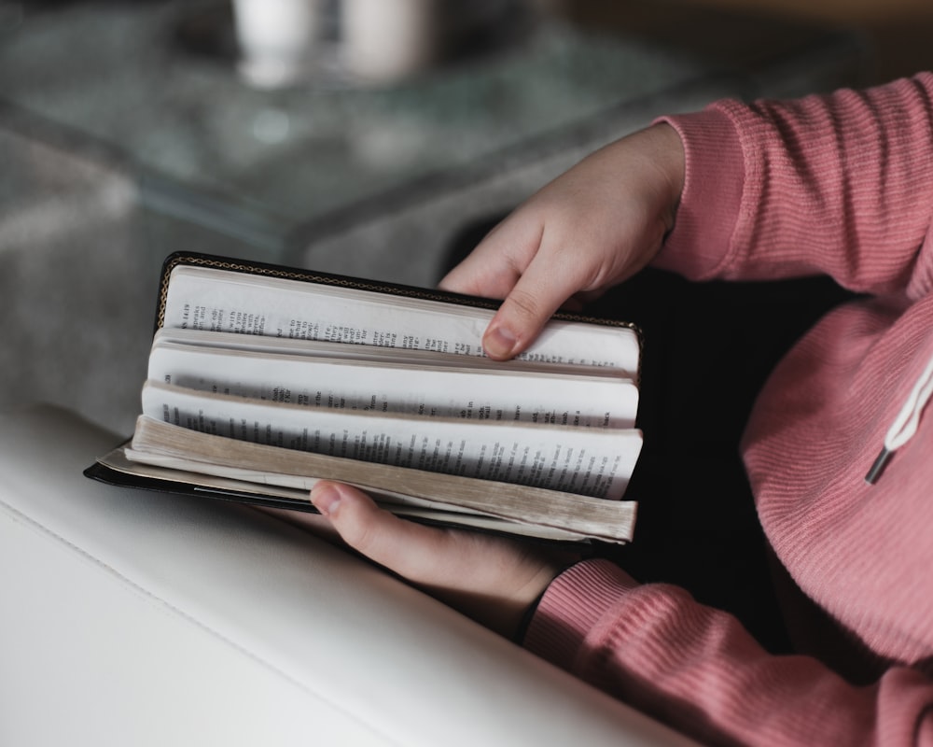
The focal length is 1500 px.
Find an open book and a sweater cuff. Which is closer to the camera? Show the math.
Open book: pixel (381, 402), depth ~ 59.1 cm
Sweater cuff: pixel (704, 196), depth ~ 69.0 cm
Comparison: 59.1 < 69.0
Closer: open book
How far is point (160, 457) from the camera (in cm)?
57.4
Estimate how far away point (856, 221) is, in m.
0.697
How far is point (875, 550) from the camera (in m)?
0.578
